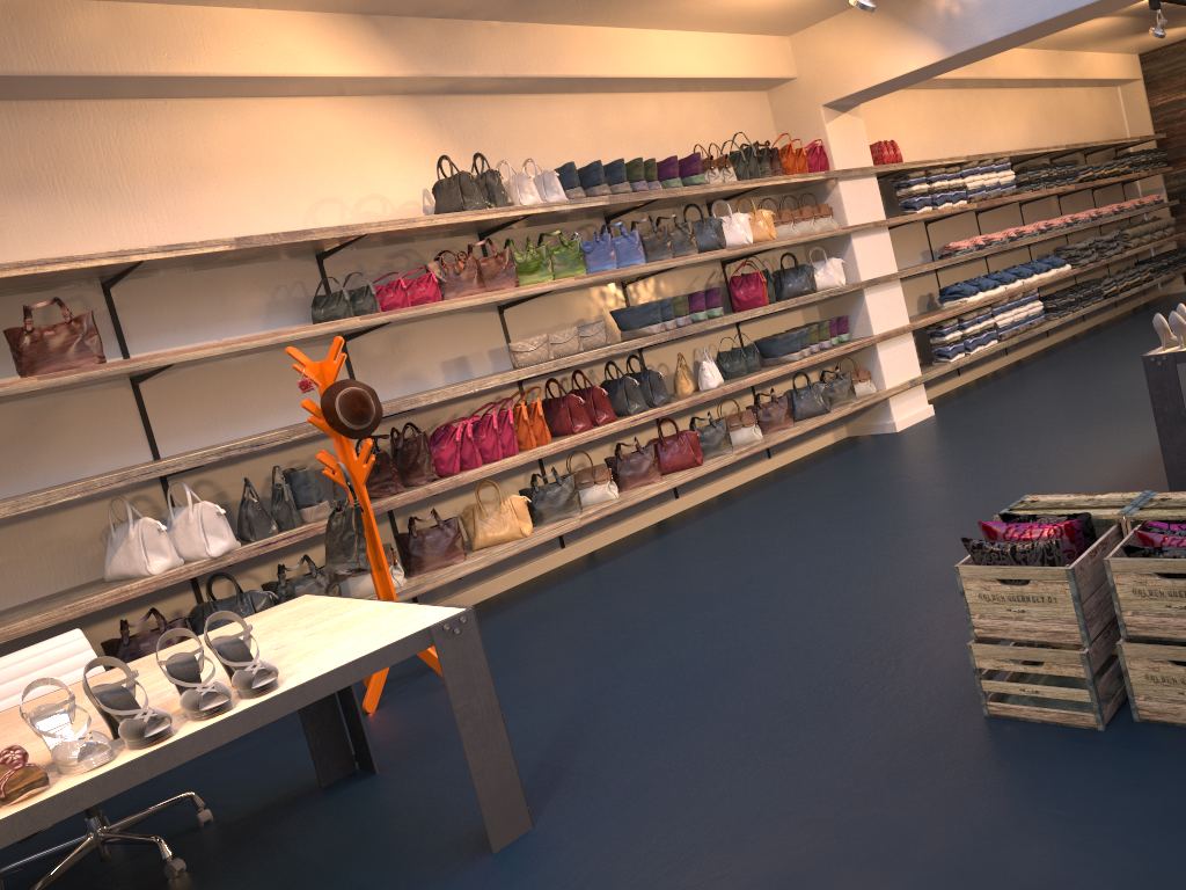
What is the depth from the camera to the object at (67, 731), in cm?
251.0
